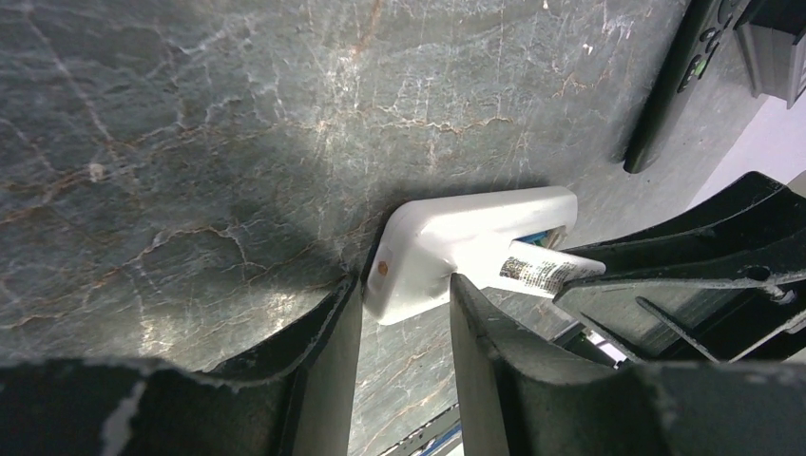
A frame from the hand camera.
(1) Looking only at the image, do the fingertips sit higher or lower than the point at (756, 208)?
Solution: In the image, the fingertips appear lower than the point at (756, 208).
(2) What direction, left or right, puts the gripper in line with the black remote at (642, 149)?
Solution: My answer: right.
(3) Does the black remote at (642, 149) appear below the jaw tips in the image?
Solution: No.
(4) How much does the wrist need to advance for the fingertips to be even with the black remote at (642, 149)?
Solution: Approx. 12.9 centimeters.
